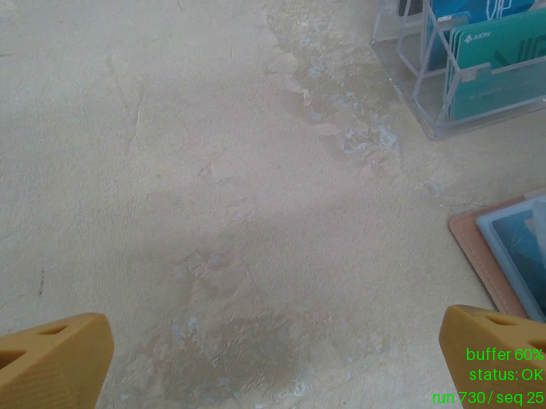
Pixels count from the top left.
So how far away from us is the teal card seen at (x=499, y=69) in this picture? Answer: Seen from the camera, the teal card seen at (x=499, y=69) lies at a depth of 20.5 cm.
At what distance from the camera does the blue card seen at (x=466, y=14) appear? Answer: The blue card seen at (x=466, y=14) lies at roughly 21.4 cm from the camera.
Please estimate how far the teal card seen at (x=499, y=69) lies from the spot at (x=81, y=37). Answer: The distance of the teal card seen at (x=499, y=69) from the spot at (x=81, y=37) is about 28.7 cm.
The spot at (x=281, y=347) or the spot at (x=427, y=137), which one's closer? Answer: In the depth comparison of the spot at (x=427, y=137) and the spot at (x=281, y=347), the closer one is the spot at (x=281, y=347).
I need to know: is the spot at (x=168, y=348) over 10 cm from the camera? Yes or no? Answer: Yes
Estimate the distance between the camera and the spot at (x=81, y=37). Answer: The camera is separated from the spot at (x=81, y=37) by 24.2 cm.
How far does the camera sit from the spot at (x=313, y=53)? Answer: The depth of the spot at (x=313, y=53) is 25.1 cm.
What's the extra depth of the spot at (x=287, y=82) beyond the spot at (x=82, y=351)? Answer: The spot at (x=287, y=82) is more remote from the camera than the spot at (x=82, y=351) by 15.7 cm.
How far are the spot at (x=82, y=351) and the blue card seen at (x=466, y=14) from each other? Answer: Between the spot at (x=82, y=351) and the blue card seen at (x=466, y=14), the distance is 27.1 cm.
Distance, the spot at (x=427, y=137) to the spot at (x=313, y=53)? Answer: Measured point to point, the spot at (x=427, y=137) and the spot at (x=313, y=53) are 10.5 cm apart.
